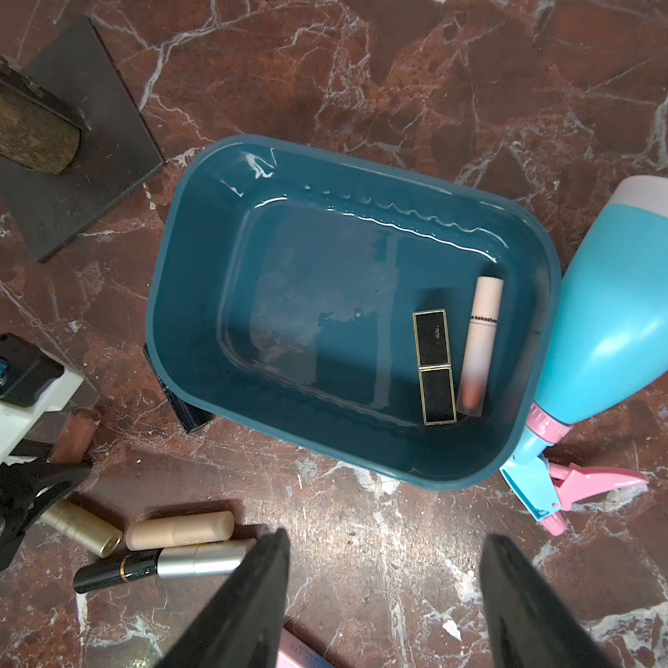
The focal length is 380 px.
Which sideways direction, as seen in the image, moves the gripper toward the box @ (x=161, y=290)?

left

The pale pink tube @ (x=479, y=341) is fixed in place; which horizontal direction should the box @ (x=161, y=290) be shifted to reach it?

right

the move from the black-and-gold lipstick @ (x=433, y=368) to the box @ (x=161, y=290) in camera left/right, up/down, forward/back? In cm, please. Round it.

18 cm to the left, 5 cm up and 2 cm back

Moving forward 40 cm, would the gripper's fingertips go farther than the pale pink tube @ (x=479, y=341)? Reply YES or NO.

YES

